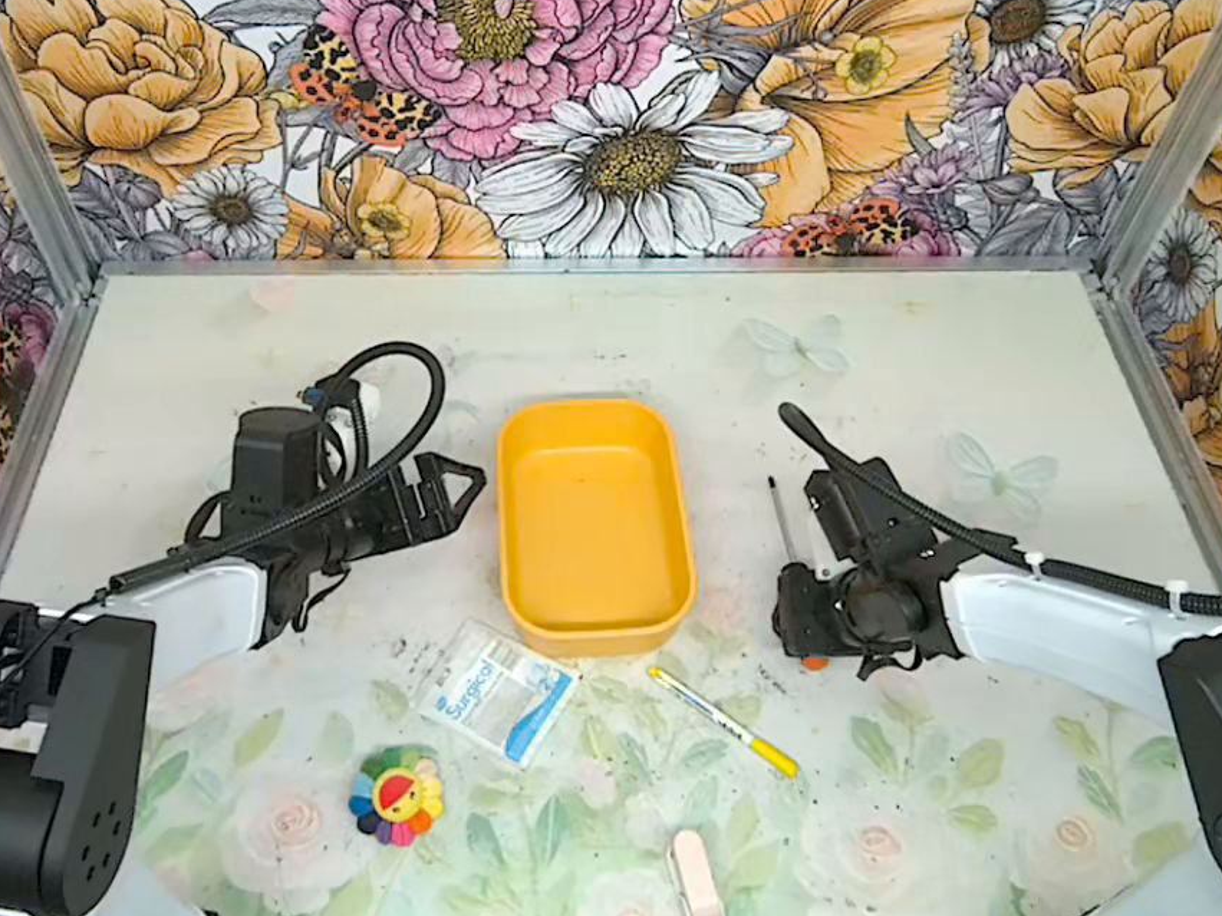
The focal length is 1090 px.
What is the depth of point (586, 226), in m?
1.244
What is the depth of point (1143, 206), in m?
1.191
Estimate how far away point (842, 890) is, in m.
0.822
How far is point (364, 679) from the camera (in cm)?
92.7
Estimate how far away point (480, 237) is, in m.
1.253
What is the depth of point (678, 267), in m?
1.283
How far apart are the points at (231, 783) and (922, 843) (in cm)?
54.4
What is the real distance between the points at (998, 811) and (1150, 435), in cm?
46.1
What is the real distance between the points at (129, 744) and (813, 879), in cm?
55.2
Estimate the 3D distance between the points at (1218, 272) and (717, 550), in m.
0.596
